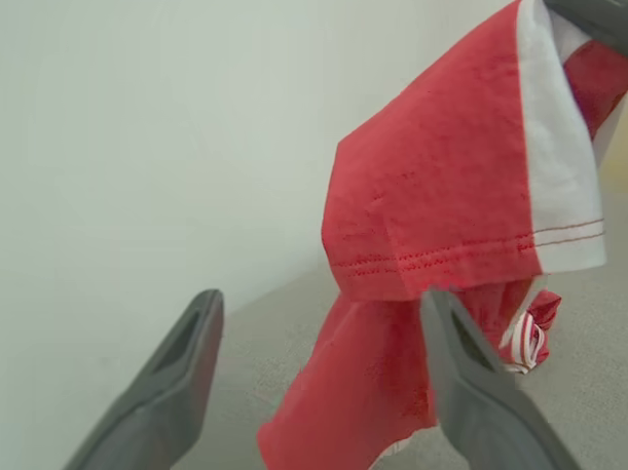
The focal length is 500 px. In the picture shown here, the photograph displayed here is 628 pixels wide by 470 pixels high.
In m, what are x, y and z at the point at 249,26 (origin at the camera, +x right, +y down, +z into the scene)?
(-0.082, -0.265, 0.663)

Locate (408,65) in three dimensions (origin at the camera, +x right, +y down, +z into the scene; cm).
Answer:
(17.7, -31.7, 96.6)

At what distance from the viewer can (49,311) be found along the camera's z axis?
54.0 cm

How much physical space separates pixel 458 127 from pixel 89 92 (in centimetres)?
44.1

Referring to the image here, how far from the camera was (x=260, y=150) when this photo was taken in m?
0.733

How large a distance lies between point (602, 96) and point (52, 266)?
520 millimetres

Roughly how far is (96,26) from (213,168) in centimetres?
21.9

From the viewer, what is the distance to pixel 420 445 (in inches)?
15.81

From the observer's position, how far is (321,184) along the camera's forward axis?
0.847m

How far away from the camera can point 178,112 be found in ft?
2.019

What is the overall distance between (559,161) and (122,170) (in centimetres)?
49.4

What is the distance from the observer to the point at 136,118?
1.879 ft

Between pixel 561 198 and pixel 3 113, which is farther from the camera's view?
pixel 3 113

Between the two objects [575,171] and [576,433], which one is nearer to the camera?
[575,171]

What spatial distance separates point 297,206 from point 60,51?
16.35 inches

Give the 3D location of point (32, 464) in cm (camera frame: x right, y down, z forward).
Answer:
(-33.5, 27.2, 56.0)

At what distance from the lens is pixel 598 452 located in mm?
381

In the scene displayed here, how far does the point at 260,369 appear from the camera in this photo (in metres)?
0.489

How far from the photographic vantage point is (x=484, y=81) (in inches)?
7.99

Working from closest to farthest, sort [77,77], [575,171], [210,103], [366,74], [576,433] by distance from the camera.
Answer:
1. [575,171]
2. [576,433]
3. [77,77]
4. [210,103]
5. [366,74]

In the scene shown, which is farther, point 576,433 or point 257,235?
point 257,235

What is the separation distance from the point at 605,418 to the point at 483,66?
36.5 centimetres

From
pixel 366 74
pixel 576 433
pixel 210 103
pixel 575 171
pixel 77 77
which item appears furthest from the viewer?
pixel 366 74
